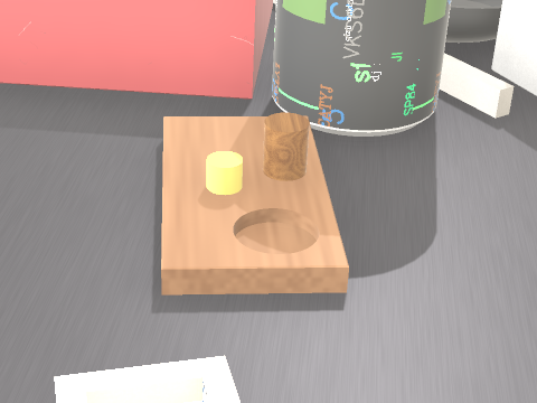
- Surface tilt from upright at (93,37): 0°
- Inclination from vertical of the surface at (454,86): 0°
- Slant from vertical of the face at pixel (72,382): 90°
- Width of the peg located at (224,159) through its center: 13 mm
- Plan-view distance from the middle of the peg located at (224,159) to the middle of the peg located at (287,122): 26 mm
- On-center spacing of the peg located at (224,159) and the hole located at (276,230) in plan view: 35 mm
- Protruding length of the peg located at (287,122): 20 mm
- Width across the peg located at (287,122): 17 mm
